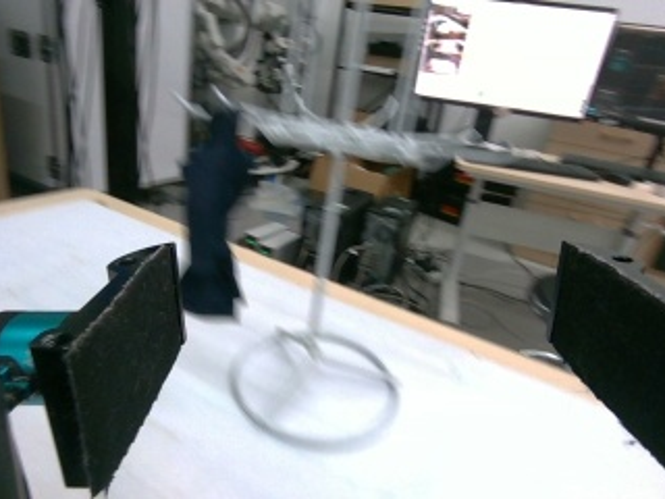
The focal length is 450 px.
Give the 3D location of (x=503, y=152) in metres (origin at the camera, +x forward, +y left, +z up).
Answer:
(1.610, -0.604, 0.341)

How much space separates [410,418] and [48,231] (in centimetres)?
49.0

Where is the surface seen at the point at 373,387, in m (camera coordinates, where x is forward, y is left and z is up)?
(0.383, -0.034, -0.117)

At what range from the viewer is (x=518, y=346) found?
1.829m

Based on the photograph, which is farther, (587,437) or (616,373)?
(587,437)

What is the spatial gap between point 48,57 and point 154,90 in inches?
21.89

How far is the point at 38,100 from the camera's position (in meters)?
2.046

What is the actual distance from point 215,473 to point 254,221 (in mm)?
2295

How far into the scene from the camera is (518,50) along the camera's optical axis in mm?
1607

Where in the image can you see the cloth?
(213, 223)

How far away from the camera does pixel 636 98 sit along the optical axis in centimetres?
160.8

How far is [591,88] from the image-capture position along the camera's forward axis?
1620 mm

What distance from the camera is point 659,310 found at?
0.073 m

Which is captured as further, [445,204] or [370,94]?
[370,94]

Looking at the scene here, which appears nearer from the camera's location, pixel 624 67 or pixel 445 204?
pixel 624 67

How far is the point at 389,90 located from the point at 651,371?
3.657m

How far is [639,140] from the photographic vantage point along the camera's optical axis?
2218 millimetres

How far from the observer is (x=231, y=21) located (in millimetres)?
2983
